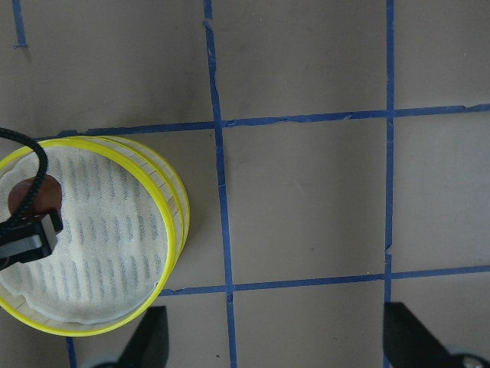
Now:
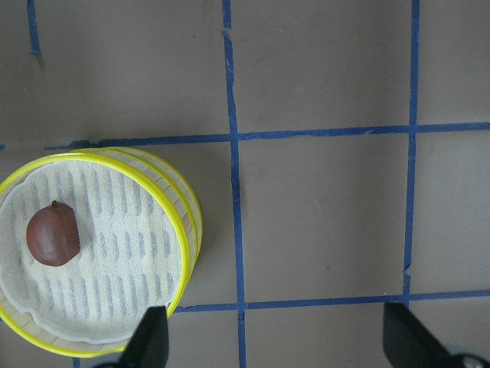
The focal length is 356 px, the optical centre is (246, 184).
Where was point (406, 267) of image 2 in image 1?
[387, 247]
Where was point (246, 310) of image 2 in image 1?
[234, 292]
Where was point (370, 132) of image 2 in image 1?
[350, 117]
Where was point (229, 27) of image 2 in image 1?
[210, 17]
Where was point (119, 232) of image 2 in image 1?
[107, 216]
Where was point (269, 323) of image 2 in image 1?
[256, 304]
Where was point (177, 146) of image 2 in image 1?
[163, 134]
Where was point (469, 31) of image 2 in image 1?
[442, 17]
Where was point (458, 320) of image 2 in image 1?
[439, 297]
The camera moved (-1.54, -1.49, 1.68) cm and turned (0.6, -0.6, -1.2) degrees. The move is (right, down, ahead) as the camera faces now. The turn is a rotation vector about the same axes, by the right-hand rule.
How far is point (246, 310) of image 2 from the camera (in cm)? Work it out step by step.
Same point in image 1: (234, 292)
Lens distortion: small
Corrected for the turn = (234, 292) rotated by (-0.6, 0.6, 1.2) degrees = (235, 296)
Disparity in y = 296 - 310 = -14 px
Pixels from centre = 296 - 184 = 112 px
Depth = (focal length × move down - pixels from centre × move ahead) / disparity = (356 × (-1.49) - 112 × 1.68) / (-14) = (-530.44 - 188.16) / (-14) = -718.6 / (-14) = 51.3 cm
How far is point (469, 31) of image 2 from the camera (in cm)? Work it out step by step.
Same point in image 1: (442, 17)
Lens distortion: small
Corrected for the turn = (442, 17) rotated by (-0.6, 0.6, 1.2) degrees = (449, 25)
Disparity in x = 449 - 469 = -20 px
Pixels from centre = 449 - 246 = 203 px
Depth = (focal length × move right - pixels from centre × move ahead) / disparity = (356 × (-1.54) - 203 × 1.68) / (-20) = (-548.24 - 341.04) / (-20) = -889.28 / (-20) = 44.5 cm
